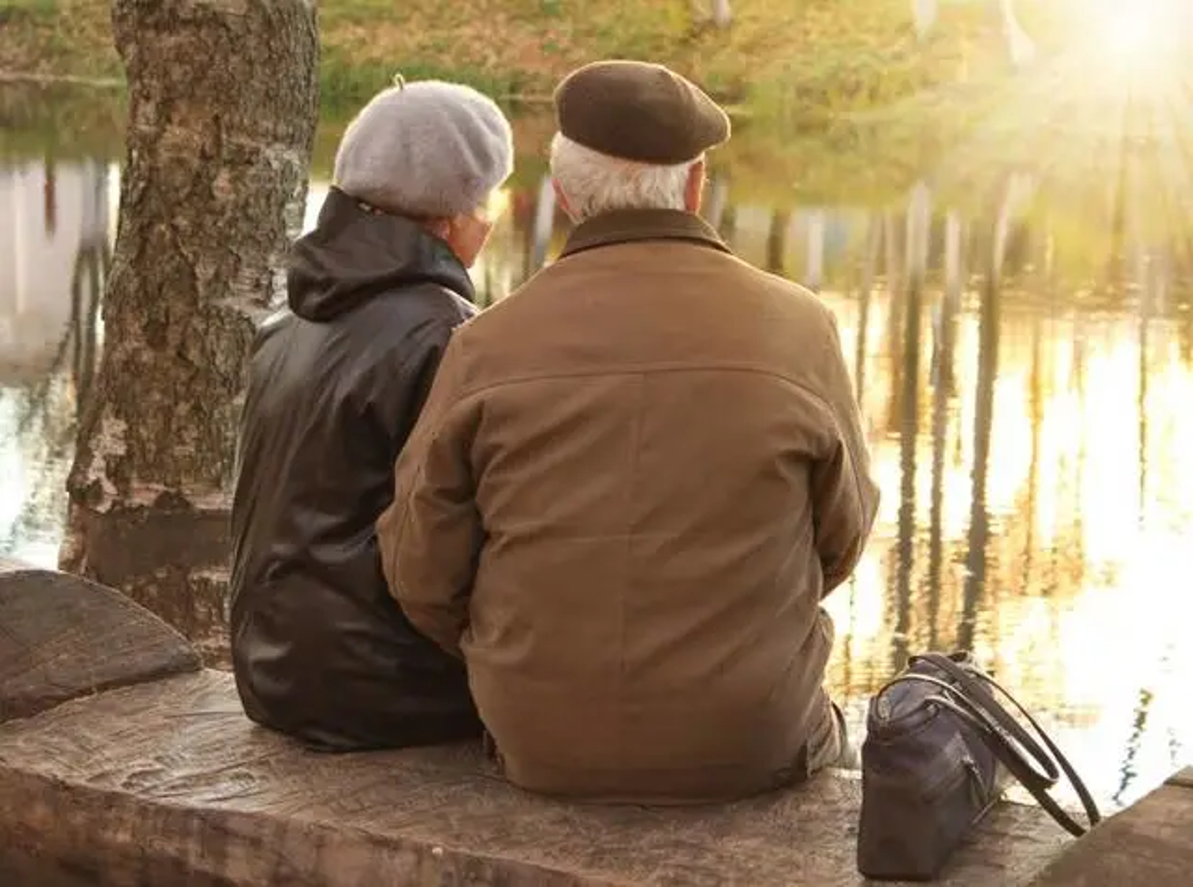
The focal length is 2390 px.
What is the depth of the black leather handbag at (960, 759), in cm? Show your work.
Edge pixels: (858, 816), (1101, 816)
Actual size ≈ 31.6 cm
Size in pixels = 1101 − 858 = 243 px
Depth = focal length × actual size ÷ size in pixels = 2390 × 31.6 ÷ 243 = 310.8 cm
